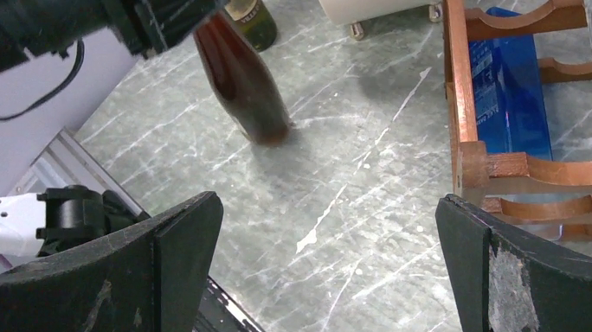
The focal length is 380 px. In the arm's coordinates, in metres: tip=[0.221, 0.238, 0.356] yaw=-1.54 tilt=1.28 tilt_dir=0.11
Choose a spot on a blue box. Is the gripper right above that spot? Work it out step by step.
Blue box: pixel (505, 68)
Going straight down, the gripper lands at: (410, 277)
Offset right in the image ≈ 0.131 m
Offset up in the image ≈ 0.217 m
Image right, in the arm's axes = (cos(yaw), sin(yaw)) = (cos(-1.54), sin(-1.54)) = (0.031, -1.000)
Image up, in the arm's axes = (-sin(yaw), cos(yaw)) = (1.000, 0.031)
Move = offset right × image right + offset up × image up = 0.131 × (0.031, -1.000) + 0.217 × (1.000, 0.031) = (0.221, -0.124) m
Goal = tip + move = (0.221, 0.238) + (0.221, -0.124) = (0.442, 0.114) m
Length of the move = √(0.221² + (-0.124)²) = 0.253 m
Lined up (within 0.02 m)? 0.253 ≥ 0.02, so no
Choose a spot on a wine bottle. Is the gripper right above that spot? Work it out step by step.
Wine bottle: pixel (237, 73)
Going straight down, the gripper lands at: (410, 277)
Offset right in the image ≈ -0.155 m
Offset up in the image ≈ 0.199 m
Image right, in the arm's axes = (cos(yaw), sin(yaw)) = (cos(-1.54), sin(-1.54)) = (0.031, -1.000)
Image up, in the arm's axes = (-sin(yaw), cos(yaw)) = (1.000, 0.031)
Move = offset right × image right + offset up × image up = -0.155 × (0.031, -1.000) + 0.199 × (1.000, 0.031) = (0.194, 0.161) m
Goal = tip + move = (0.221, 0.238) + (0.194, 0.161) = (0.415, 0.399) m
Length of the move = √(0.194² + 0.161²) = 0.252 m
Lined up (within 0.02 m)? 0.252 ≥ 0.02, so no
